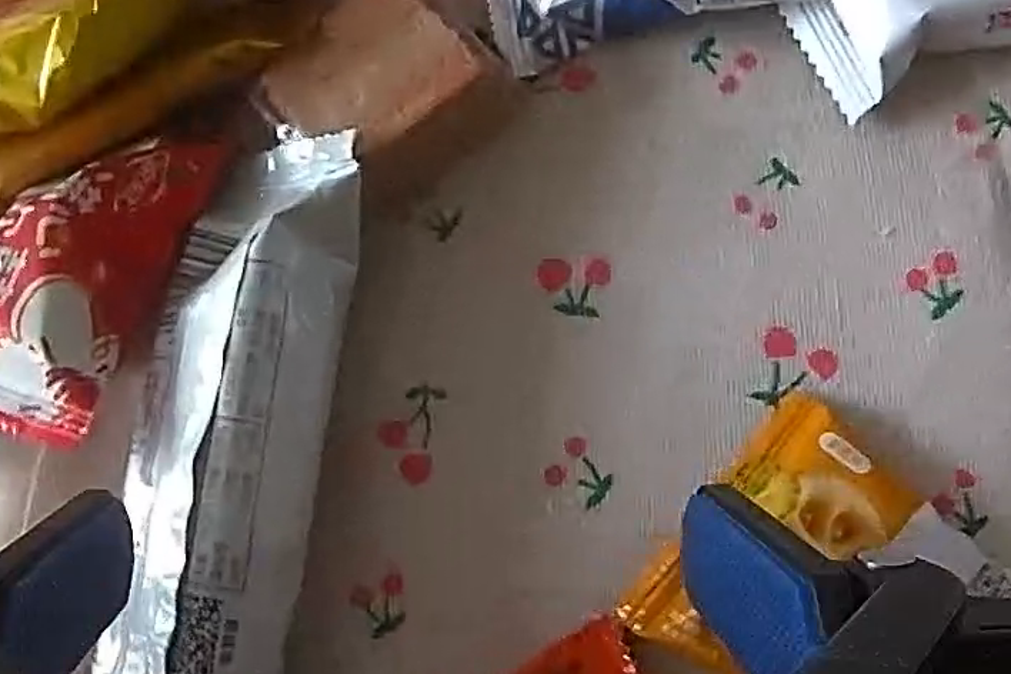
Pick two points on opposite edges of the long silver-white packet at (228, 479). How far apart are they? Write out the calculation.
True size: about 3.4 cm
Endpoints: (128, 465), (316, 492)
Size in pixels = sqrt((316 - 128)^2 + (492 - 465)^2) = 190 px
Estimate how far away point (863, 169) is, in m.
0.187
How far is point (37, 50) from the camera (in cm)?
19.3
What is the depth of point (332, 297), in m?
0.191
